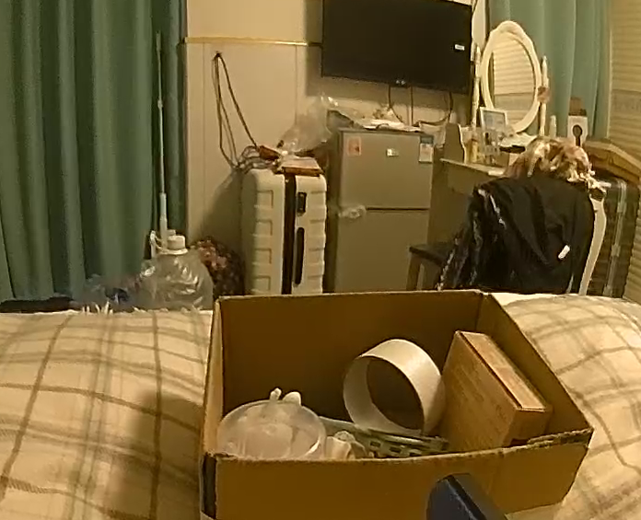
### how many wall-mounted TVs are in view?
one

### Give me the range from the camera to the spot at (x=45, y=9).
201.0 cm

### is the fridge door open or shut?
shut

### depth of the spot at (x=307, y=271)
212.8 cm

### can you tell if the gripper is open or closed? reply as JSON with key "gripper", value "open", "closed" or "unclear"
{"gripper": "unclear"}

### Find the distance between the open cardboard box @ (x=391, y=491) and the camera.
26.2 cm

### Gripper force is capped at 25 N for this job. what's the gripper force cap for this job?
The gripper force cap is 25 N.

### how far away is the brown carton @ (x=496, y=394) from the camera in this shot
34.3 cm

